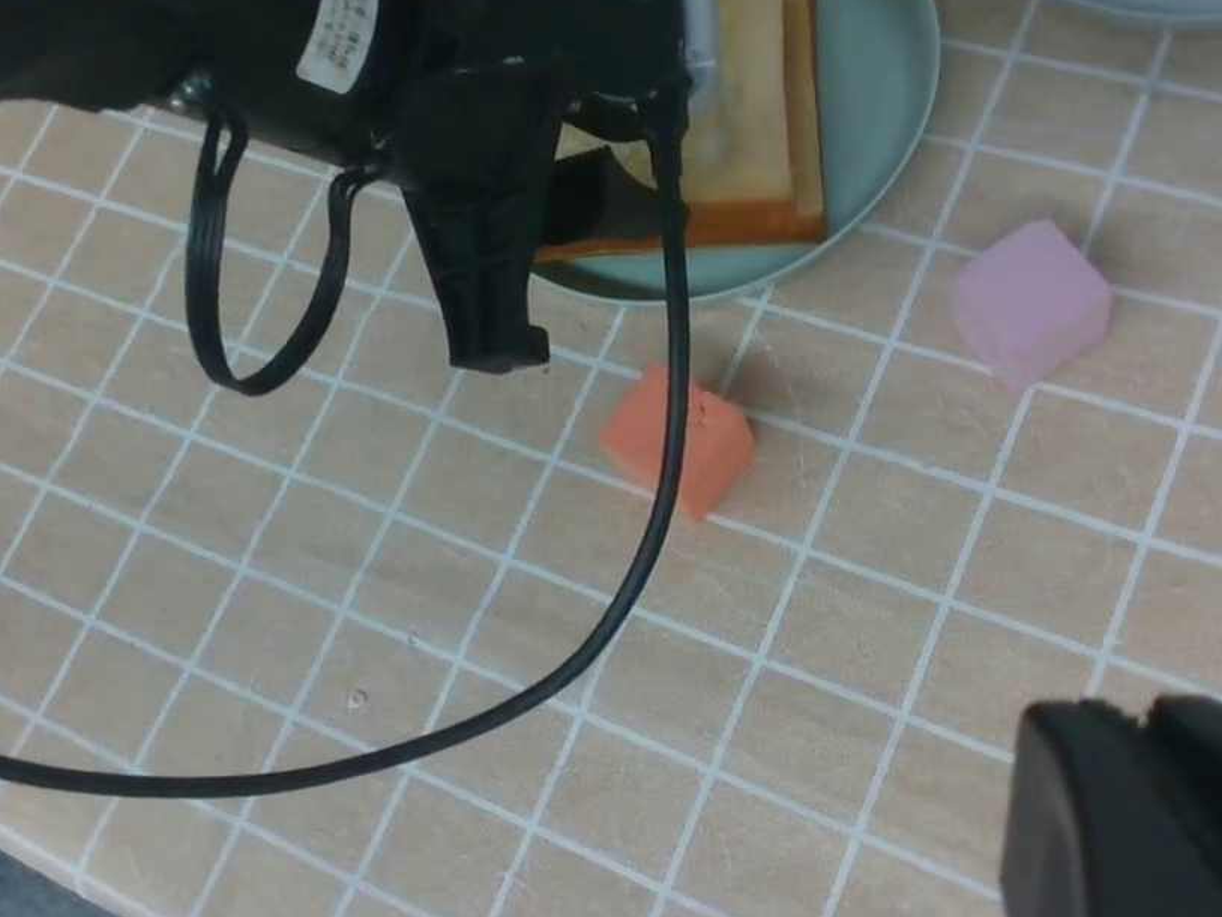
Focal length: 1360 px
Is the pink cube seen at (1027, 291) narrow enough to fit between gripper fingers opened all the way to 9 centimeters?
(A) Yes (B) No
(A)
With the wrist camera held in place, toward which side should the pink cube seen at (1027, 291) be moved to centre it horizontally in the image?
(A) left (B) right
(A)
